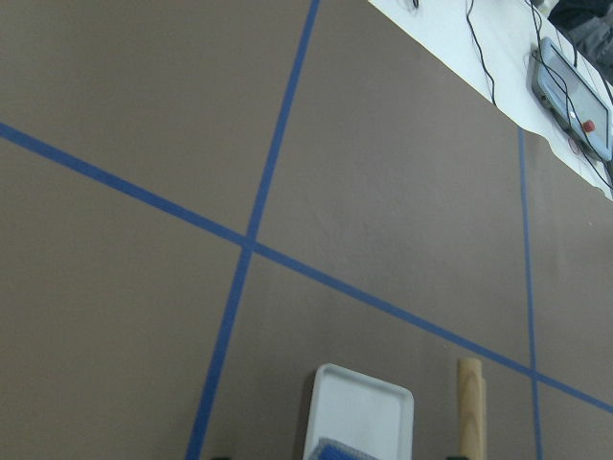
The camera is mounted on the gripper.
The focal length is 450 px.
Estimate the distance from the camera to the point at (445, 208). Tell me briefly.
54.6 cm.
Which of the two, the point at (433, 283) or the point at (64, 221), is further from the camera? Tell me briefly.
The point at (433, 283), I'd say.
Seen from the camera, which is farther off, the point at (381, 57) or the point at (178, 433)? Tell me briefly.
The point at (381, 57) is further.
Now find how far the point at (381, 57) is from the point at (64, 221). Tell me briefly.
That's roughly 44.0 cm.
Give me the depth of the point at (345, 347). Tell me briefly.
Maybe 39.7 cm.
